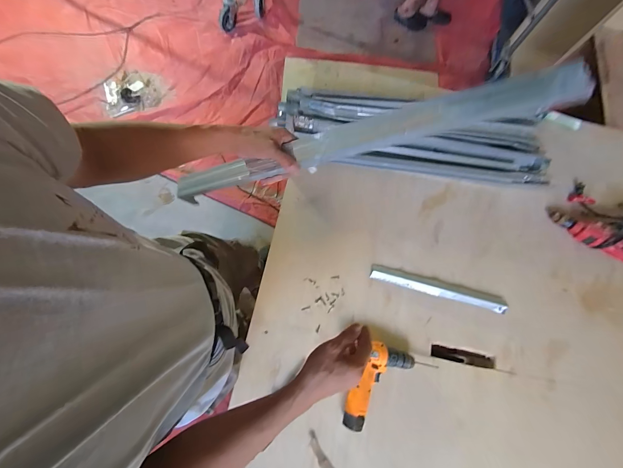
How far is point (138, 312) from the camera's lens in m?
0.283

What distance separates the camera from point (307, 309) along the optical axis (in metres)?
0.739

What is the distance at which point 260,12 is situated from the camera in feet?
6.505

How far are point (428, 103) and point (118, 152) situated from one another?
1.636ft

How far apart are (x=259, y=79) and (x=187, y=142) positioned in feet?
5.553

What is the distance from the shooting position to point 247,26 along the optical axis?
1.969 meters

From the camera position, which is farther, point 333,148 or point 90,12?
point 90,12

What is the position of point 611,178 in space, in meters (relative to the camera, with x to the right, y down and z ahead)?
(0.958, -0.175, 0.864)

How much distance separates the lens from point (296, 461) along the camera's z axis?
63.0cm

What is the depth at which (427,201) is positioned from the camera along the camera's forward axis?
2.766 ft

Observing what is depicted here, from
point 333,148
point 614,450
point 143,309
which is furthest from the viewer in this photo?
point 614,450

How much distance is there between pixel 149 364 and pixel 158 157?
345 millimetres

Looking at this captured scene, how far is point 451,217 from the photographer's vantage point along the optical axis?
32.97 inches

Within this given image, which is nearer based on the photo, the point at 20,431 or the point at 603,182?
the point at 20,431

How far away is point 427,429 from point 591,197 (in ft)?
2.888

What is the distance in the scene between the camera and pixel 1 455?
15.9 centimetres

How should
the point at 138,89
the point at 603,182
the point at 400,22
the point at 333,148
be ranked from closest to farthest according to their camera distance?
the point at 333,148 → the point at 603,182 → the point at 138,89 → the point at 400,22

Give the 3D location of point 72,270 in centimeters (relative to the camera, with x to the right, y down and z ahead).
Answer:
(-19.6, 3.0, 22.2)

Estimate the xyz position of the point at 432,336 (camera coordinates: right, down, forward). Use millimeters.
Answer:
(333, 283, 744)

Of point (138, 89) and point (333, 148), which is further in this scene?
point (138, 89)

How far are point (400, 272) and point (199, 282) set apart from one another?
1.824 feet

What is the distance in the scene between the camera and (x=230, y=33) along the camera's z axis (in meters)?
1.943

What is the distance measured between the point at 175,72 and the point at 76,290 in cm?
216.3
